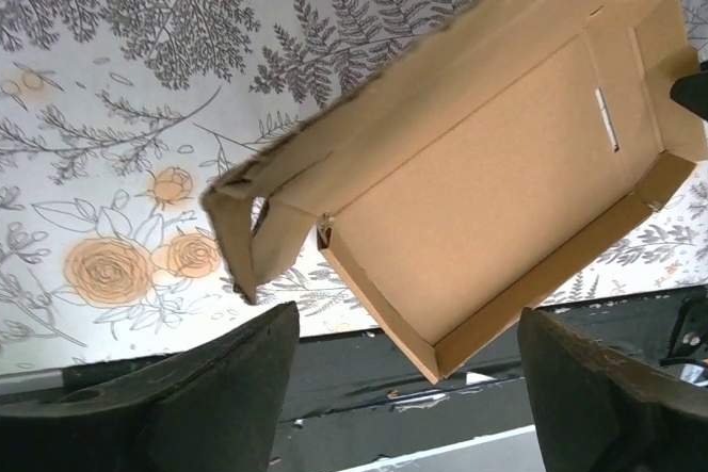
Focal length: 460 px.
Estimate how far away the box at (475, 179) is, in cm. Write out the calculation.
Physical size ~ 24.9 cm
Edges: (338, 273), (686, 36)
Size in pixels = sqrt((686 - 338)**2 + (273 - 36)**2) = 421 px
Depth = focal length * physical size / size in pixels = 460 * 24.9 / 421 = 27.2 cm
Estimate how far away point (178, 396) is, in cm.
7.7
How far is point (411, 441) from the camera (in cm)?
36.6
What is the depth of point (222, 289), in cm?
26.2
